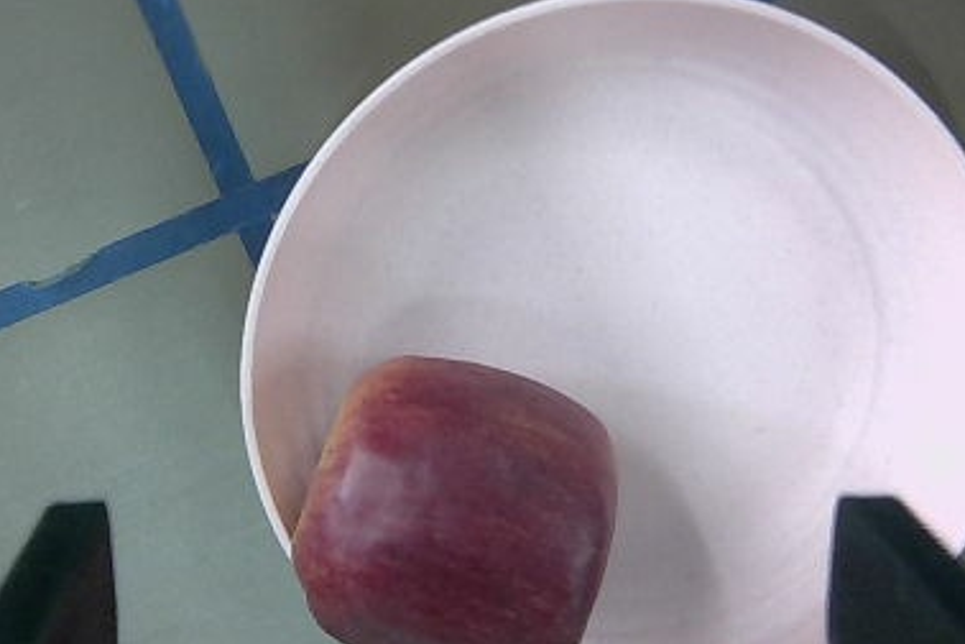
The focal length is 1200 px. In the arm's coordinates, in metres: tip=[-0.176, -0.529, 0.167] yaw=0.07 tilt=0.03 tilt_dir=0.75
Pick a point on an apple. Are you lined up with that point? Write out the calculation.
Apple: at (460, 502)
Where the gripper would land: (424, 270)
Error right in the picture ≈ 0.005 m
Error up in the picture ≈ -0.035 m
Picture right, in the arm's axes = (cos(yaw), sin(yaw)) = (cos(0.07), sin(0.07)) = (0.998, 0.070)
Picture up, in the arm's axes = (-sin(yaw), cos(yaw)) = (-0.070, 0.998)
Move = error right × picture right + error up × picture up = 0.005 × (0.998, 0.070) + (-0.035) × (-0.070, 0.998) = (0.007, -0.035) m
Goal = tip + move = (-0.176, -0.529) + (0.007, -0.035) = (-0.169, -0.564) m
Distance to move = √(0.007² + (-0.035)²) = 0.036 m
Lined up (within 0.02 m)? 0.036 ≥ 0.02, so no
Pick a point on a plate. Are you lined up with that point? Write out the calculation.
Plate: at (654, 200)
Where the gripper would land: (424, 270)
Error right in the picture ≈ 0.060 m
Error up in the picture ≈ 0.018 m
Picture right, in the arm's axes = (cos(yaw), sin(yaw)) = (cos(0.07), sin(0.07)) = (0.998, 0.070)
Picture up, in the arm's axes = (-sin(yaw), cos(yaw)) = (-0.070, 0.998)
Move = error right × picture right + error up × picture up = 0.060 × (0.998, 0.070) + 0.018 × (-0.070, 0.998) = (0.059, 0.022) m
Goal = tip + move = (-0.176, -0.529) + (0.059, 0.022) = (-0.117, -0.507) m
Distance to move = √(0.059² + 0.022²) = 0.063 m
Lined up (within 0.02 m)? 0.063 ≥ 0.02, so no
